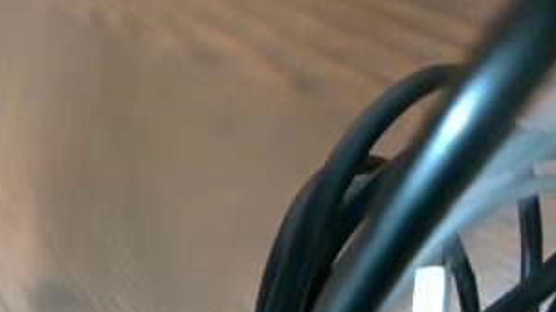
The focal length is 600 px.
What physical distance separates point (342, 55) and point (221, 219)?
10.9 centimetres

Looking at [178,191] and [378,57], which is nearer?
[378,57]

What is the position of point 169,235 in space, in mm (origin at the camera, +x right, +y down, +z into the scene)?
(-64, 48, 351)

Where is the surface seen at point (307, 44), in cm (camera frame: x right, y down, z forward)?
(1.4, -5.4, 29.9)

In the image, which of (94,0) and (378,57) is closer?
(378,57)

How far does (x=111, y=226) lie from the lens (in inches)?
15.61

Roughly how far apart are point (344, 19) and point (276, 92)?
0.166ft

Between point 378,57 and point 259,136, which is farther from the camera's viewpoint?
point 259,136

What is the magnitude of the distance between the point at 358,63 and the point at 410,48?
26 mm

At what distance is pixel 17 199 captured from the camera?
50.2cm

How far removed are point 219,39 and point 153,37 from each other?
6.8 cm

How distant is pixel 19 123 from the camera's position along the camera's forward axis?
520 mm

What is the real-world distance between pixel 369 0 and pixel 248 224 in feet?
0.407

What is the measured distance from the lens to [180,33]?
0.373 metres

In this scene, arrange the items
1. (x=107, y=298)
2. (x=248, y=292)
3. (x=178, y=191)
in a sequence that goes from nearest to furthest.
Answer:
(x=248, y=292) < (x=178, y=191) < (x=107, y=298)

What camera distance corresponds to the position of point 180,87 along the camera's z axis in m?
0.365

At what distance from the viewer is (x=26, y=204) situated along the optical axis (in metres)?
0.490

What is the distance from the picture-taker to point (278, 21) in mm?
315

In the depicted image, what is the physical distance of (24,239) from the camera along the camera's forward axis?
481 millimetres

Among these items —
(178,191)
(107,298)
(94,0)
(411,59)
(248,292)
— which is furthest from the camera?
(94,0)

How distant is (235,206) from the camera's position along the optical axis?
31.6 cm

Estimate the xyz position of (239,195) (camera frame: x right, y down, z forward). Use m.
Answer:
(-0.020, 0.021, 0.315)

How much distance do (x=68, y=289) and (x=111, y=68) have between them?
0.162 metres
